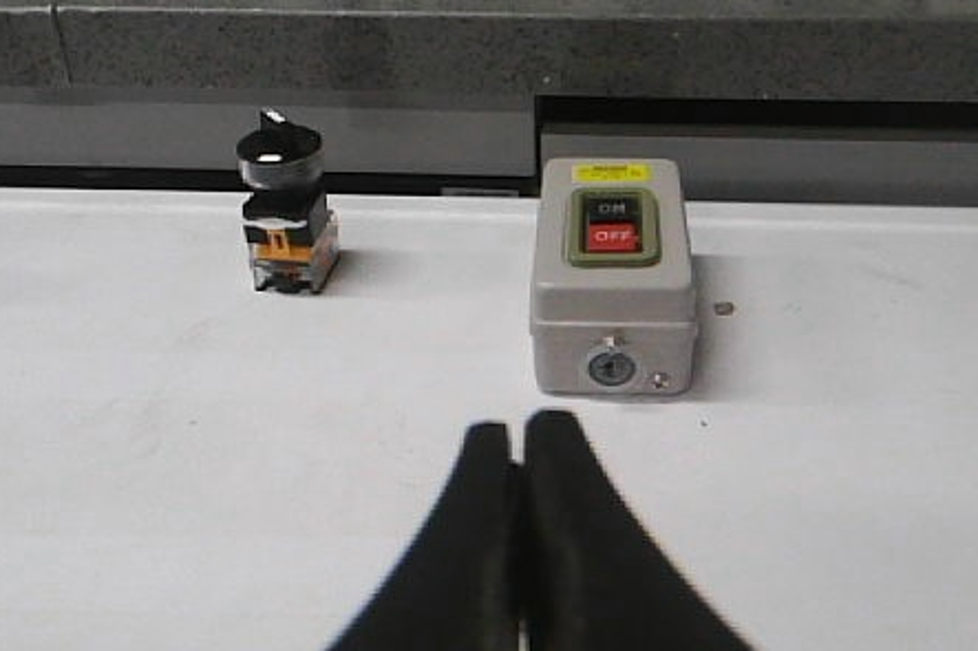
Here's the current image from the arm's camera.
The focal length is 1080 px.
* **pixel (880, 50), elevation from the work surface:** 3.2 inches
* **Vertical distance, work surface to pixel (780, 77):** 2.7 inches
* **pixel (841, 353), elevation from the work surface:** 0.0 inches
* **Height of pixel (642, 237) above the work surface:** 2.0 inches
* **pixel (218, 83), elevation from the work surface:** 2.4 inches
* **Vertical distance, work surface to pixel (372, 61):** 2.9 inches
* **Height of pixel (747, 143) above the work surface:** 1.1 inches
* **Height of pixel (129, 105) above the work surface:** 1.7 inches
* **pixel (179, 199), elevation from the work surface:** 0.0 inches
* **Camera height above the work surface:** 10.0 inches
